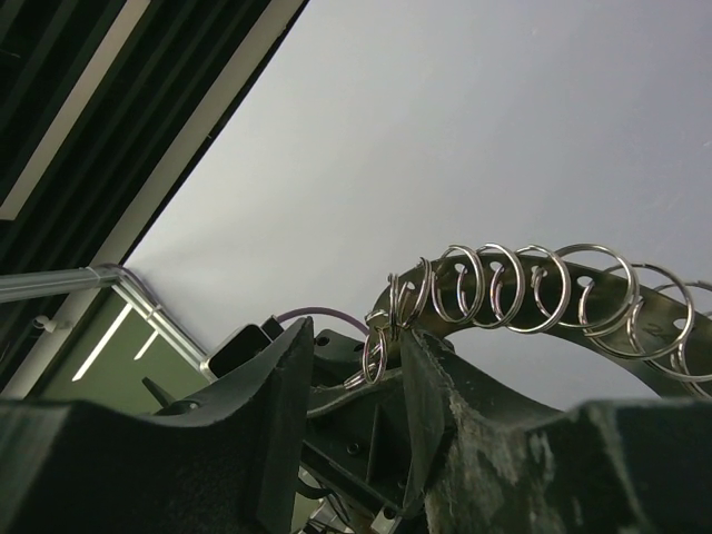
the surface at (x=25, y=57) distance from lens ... 151.1 cm
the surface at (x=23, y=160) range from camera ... 175.4 cm
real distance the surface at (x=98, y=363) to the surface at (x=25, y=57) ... 153.5 cm
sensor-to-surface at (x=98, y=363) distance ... 236.0 cm
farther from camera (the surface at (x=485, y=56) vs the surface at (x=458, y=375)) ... the surface at (x=485, y=56)
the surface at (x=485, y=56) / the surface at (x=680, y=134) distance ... 31.5 cm
